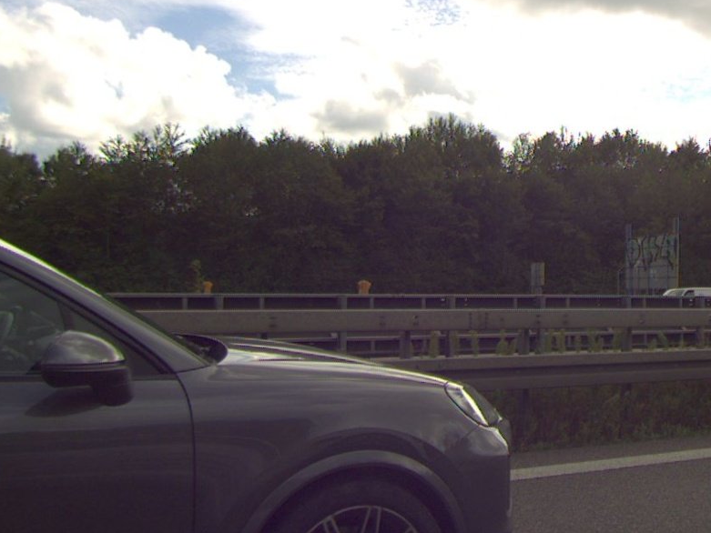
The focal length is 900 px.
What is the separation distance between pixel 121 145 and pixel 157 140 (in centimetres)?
469

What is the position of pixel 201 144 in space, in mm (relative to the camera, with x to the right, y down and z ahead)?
(-13137, -10256, 80239)

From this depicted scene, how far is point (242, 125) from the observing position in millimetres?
73258

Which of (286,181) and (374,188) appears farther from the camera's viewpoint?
(374,188)

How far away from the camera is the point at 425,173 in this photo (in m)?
76.6

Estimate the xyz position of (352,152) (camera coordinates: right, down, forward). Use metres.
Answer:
(-0.07, -9.57, 78.93)

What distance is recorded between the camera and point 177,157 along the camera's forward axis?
3025 inches

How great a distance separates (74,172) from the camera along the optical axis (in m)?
72.4

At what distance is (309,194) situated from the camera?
73.3 metres

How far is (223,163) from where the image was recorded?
70.0 metres

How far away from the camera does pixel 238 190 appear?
6966 centimetres

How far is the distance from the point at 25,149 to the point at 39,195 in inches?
454

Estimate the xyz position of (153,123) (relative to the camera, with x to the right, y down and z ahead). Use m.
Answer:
(-15.91, -11.03, 73.89)

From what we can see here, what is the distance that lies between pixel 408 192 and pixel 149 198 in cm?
2108

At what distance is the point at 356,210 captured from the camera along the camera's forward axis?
76987 millimetres

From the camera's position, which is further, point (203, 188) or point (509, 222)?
point (509, 222)

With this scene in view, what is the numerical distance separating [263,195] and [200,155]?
6543 mm

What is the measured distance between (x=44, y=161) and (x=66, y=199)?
12298 mm

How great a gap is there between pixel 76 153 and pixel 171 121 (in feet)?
25.9

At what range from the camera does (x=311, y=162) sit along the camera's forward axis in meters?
73.4

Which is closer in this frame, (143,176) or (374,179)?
(143,176)
